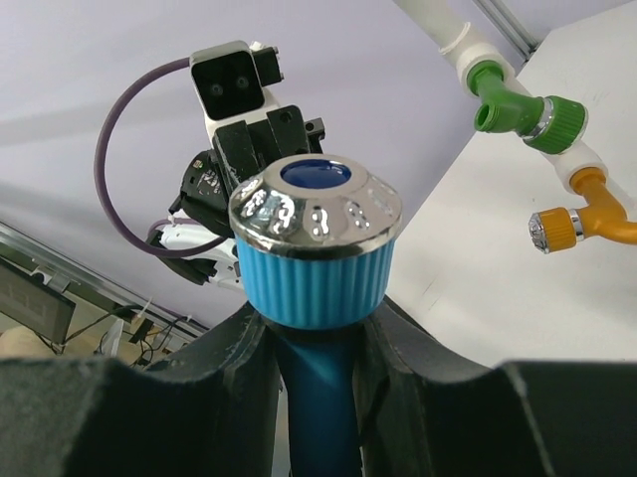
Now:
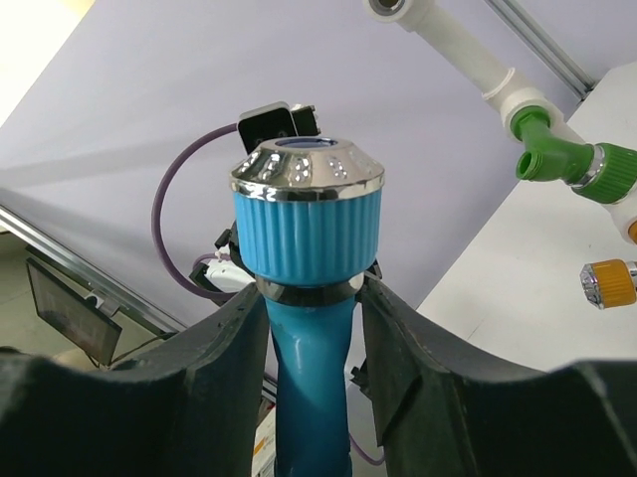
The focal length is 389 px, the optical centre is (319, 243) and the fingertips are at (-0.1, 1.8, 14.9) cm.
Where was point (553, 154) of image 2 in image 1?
[508, 106]
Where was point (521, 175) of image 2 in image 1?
[479, 127]
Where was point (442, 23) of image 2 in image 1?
out of view
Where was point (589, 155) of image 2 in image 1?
[540, 107]
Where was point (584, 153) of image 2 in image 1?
[536, 106]
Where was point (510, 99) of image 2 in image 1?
[466, 54]
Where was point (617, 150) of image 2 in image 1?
[564, 102]
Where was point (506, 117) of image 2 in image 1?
[462, 72]
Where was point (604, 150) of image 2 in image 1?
[553, 103]
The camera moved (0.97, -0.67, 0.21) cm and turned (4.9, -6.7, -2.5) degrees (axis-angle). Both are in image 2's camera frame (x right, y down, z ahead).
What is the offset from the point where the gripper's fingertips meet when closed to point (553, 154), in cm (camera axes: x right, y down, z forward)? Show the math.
Same point in image 1: (508, 106)
Lens distortion: small, but the parallax is too slight for a reliable depth
Estimated depth ≈ 24.2 cm
Right of the camera ≈ 14.7 cm
Down from the camera ≈ -5.6 cm
From the fingertips = (right, down, depth) − fingertips = (14.7, -5.6, 24.2) − (-0.1, 1.8, 14.9) = (14.8, -7.4, 9.3) cm
Between the fingers? no
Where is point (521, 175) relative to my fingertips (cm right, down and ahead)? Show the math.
Same point in image 1: (479, 127)
Lens distortion: small
Without the rotation = (479, 127) rotated by (-4.9, 6.7, 2.5) degrees = (535, 165)
Disparity in x = 535 − 521 = 14 px
Pixels from centre = 535 − 319 = 216 px
Depth = (focal length × move right − pixels from centre × move ahead) ÷ disparity = (389 × 0.97 − 216 × 0.21) ÷ 14 = (377.33 − 45.36) ÷ 14 = 331.97 ÷ 14 = 23.7 cm
Right of the camera = (x − centre x) × depth ÷ focal length = (521 − 319) × 23.7 ÷ 389 = 12.3 cm
Down from the camera = (y − centre y) × depth ÷ focal length = (175 − 243) × 23.7 ÷ 389 = -4.1 cm
From the fingertips = (right, down, depth) − fingertips = (12.3, -4.1, 23.7) − (-0.1, 1.8, 14.9) = (12.4, -5.9, 8.8) cm
Between the fingers? no
